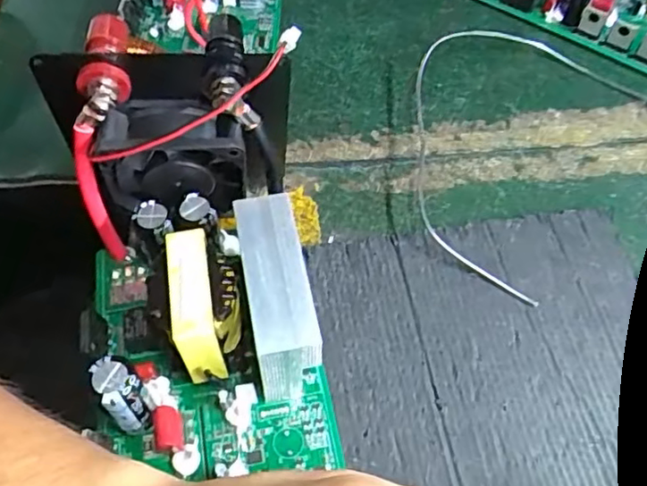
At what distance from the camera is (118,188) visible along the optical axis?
0.27 m

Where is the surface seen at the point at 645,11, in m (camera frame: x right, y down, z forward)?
(0.210, -0.151, 0.394)

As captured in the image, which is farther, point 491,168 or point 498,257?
point 491,168

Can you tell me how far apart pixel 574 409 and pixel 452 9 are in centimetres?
27.3

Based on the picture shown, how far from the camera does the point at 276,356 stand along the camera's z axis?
0.712 ft

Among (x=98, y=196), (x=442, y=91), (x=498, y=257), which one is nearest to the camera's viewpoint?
(x=98, y=196)

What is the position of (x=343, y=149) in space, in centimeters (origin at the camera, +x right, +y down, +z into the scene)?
(1.1, -5.2, 33.9)

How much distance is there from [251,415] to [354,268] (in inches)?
3.40

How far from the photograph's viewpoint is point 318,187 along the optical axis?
32.3 centimetres

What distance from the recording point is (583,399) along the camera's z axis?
259mm

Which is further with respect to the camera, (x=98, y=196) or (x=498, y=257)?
(x=498, y=257)

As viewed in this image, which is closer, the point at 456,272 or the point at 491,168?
the point at 456,272

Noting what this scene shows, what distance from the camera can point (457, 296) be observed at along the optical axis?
284mm

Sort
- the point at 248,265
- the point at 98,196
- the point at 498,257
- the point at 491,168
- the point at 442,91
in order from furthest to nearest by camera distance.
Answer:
the point at 442,91
the point at 491,168
the point at 498,257
the point at 98,196
the point at 248,265

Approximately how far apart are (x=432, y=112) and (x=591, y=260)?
12.4 centimetres

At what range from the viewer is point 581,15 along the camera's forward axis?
378 millimetres

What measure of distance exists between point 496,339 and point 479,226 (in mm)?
61

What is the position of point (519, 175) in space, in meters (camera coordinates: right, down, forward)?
(0.107, -0.037, 0.328)

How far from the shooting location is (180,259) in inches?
9.03

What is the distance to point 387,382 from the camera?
263mm

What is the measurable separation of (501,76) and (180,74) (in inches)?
8.57

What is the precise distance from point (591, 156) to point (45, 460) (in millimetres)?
303

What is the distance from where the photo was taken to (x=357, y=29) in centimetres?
39.2
